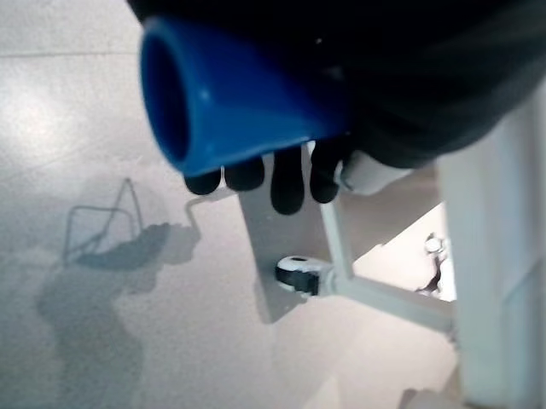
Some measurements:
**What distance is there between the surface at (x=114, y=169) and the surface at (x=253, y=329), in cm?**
41.8cm.

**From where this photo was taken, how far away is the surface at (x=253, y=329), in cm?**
58.7cm.

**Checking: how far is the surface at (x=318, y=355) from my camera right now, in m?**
0.681m.

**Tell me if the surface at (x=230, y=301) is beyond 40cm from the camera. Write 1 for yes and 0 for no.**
1

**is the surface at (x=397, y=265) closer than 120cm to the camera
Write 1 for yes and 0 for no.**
1

